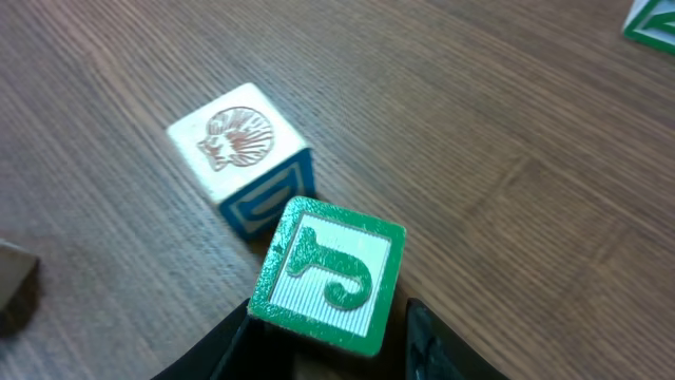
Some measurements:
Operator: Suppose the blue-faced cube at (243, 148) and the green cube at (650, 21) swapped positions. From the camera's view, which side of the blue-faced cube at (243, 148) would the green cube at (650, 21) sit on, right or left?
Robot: left
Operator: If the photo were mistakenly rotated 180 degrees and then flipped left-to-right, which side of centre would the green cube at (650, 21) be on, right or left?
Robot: right
